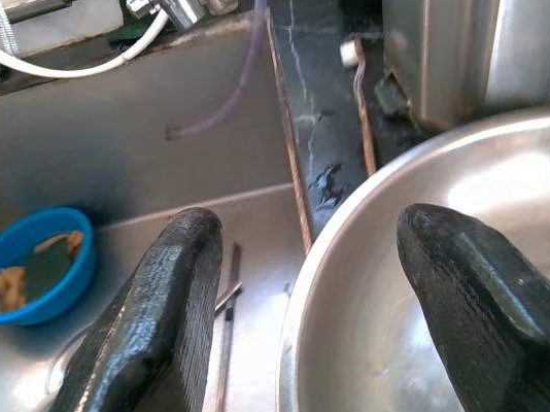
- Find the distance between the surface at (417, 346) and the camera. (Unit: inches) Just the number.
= 5.5
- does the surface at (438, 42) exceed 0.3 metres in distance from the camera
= no
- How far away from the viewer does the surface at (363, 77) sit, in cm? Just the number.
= 26.1
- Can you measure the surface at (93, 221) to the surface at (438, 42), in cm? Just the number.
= 53.5
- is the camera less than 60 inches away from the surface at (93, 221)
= yes
